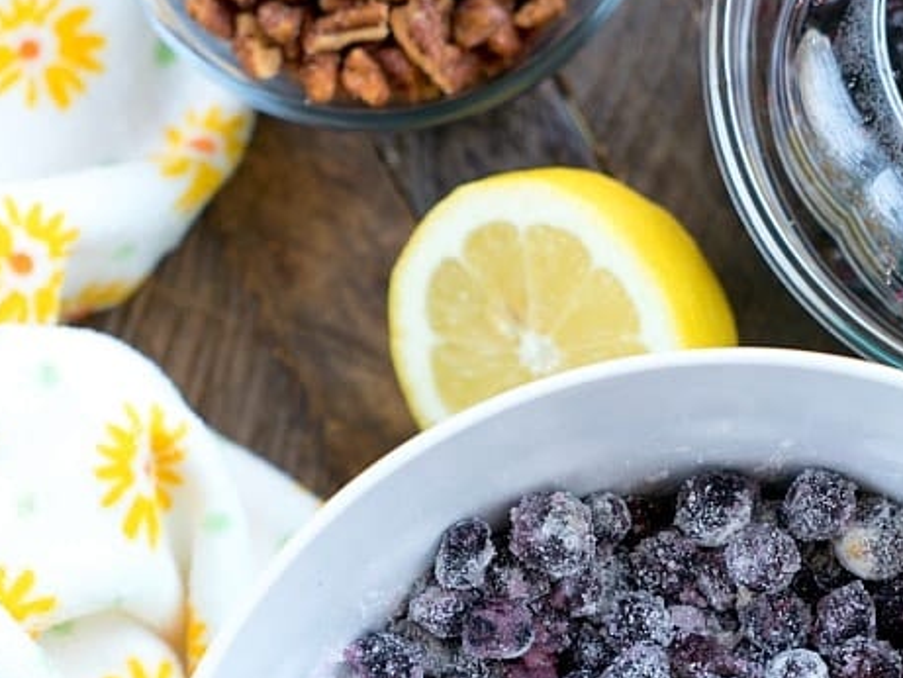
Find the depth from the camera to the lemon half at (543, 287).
560 mm

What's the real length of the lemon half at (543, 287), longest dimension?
65 mm

